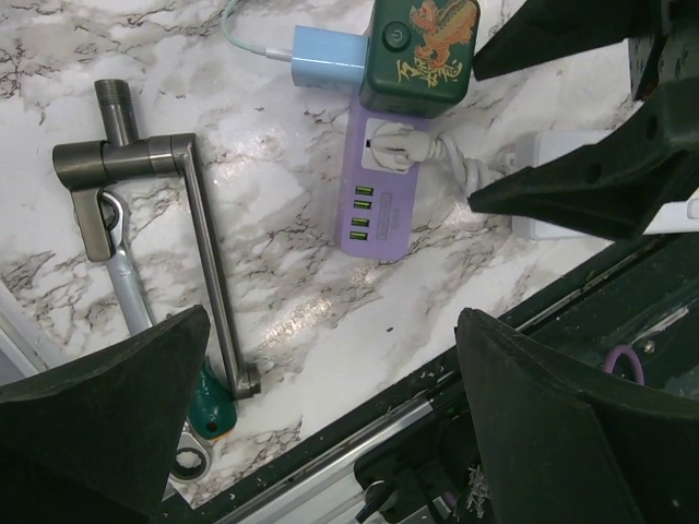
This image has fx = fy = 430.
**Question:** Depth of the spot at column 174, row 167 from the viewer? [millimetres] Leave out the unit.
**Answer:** 281

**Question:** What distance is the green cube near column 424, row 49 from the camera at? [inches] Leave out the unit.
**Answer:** 8.9

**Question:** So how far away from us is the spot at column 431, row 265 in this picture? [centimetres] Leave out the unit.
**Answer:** 34.5

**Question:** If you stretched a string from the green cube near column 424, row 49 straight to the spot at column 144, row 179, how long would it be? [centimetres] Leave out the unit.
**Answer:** 20.7

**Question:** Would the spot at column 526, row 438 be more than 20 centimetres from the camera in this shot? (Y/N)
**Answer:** N

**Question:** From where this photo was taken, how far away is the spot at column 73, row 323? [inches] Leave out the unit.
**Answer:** 12.3

